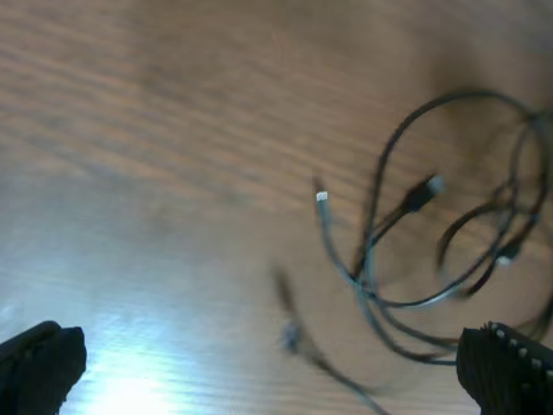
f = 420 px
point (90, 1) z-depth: 10 inches.
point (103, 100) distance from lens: 11 inches.
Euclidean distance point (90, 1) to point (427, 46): 10 inches.
